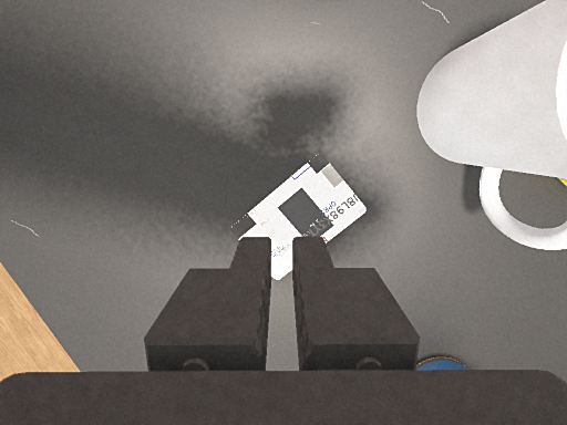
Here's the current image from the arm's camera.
can u tell if the mug is left or right of gripper
Right.
can u tell if the card is left or right of gripper
Right.
can u tell if the surface at (84, 167) is left or right of gripper
Left.
can u tell if the surface at (22, 184) is left or right of gripper
Left.
can u tell if the surface at (470, 96) is left or right of gripper
Right.
How far ahead of the fingertips is the card, measured along the gripper's pointing direction?
0.089 m.
Looking down the gripper's axis, how far ahead of the tips is the surface at (470, 96)?
0.026 m.
